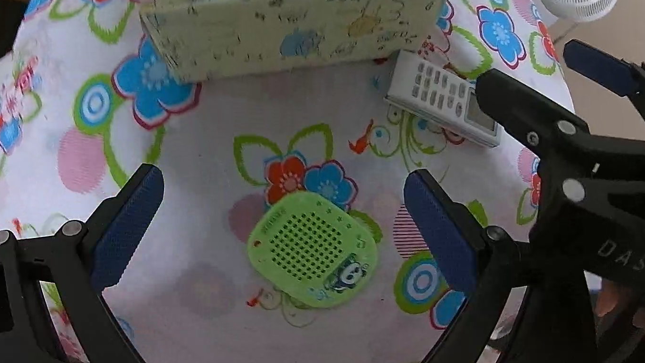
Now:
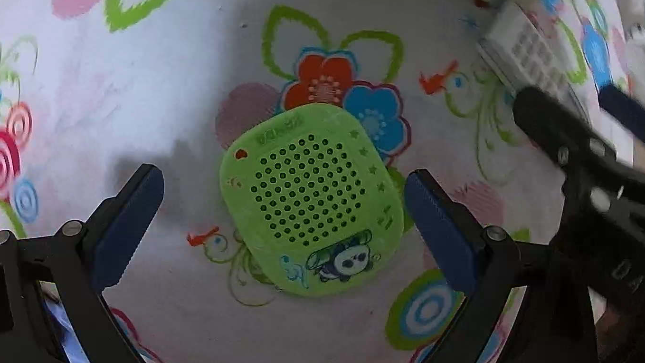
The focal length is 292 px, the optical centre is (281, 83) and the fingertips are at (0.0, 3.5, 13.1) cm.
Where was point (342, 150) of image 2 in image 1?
[316, 216]
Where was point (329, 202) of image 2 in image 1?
[321, 247]
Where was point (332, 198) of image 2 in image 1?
[321, 245]
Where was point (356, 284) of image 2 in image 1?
[362, 286]
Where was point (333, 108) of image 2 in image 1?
[300, 193]
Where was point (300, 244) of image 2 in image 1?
[316, 278]
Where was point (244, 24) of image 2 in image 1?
[220, 160]
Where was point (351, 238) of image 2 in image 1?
[344, 261]
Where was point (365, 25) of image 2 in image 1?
[299, 127]
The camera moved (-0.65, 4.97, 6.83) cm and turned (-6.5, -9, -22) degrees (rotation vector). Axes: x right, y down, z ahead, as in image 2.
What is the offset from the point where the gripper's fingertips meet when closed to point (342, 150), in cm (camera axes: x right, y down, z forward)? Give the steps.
In image 1: (316, 216)
Lens distortion: too large to triangulate
Estimated depth: about 12.9 cm
Right of the camera: about 2.8 cm
Down from the camera: about 3.1 cm
Offset = (right, down, depth) - fingertips = (2.8, 3.1, 12.9) - (0.0, 3.5, 13.1) = (2.8, -0.4, -0.2) cm
Between the fingers? maybe
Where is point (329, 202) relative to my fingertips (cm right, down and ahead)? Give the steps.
In image 1: (321, 247)
Lens distortion: too large to triangulate
Estimated depth: about 12.2 cm
Right of the camera: about 2.2 cm
Down from the camera: about 5.3 cm
Offset = (right, down, depth) - fingertips = (2.2, 5.3, 12.2) - (0.0, 3.5, 13.1) = (2.2, 1.8, -0.9) cm
Between the fingers? maybe
